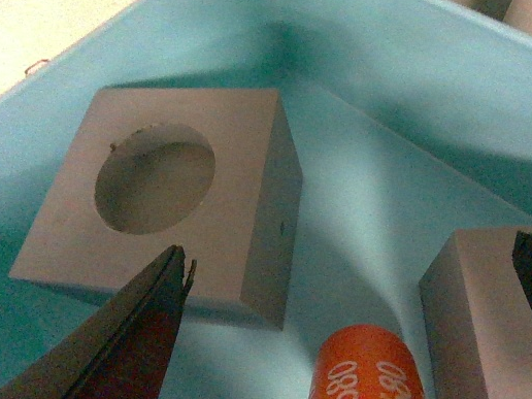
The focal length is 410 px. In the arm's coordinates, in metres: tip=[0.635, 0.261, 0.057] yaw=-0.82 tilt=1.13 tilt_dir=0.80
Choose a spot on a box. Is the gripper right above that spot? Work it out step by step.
Box: pixel (437, 121)
Spot straight below the gripper: (338, 346)
Offset right in the picture ~ 0.060 m
Offset up in the picture ~ 0.110 m
Picture right, in the arm's axes = (cos(yaw), sin(yaw)) = (cos(-0.82), sin(-0.82)) = (0.682, -0.731)
Picture up, in the arm's axes = (-sin(yaw), cos(yaw)) = (0.731, 0.682)
Move = offset right * picture right + offset up * picture up = 0.060 * (0.682, -0.731) + 0.110 * (0.731, 0.682) = (0.121, 0.031) m
New position = tip + move = (0.635, 0.261) + (0.121, 0.031) = (0.756, 0.292) m
Distance to move = sqrt(0.121**2 + 0.031**2) = 0.125 m
Lined up (within 0.02 m)? 0.125 >= 0.02, so no
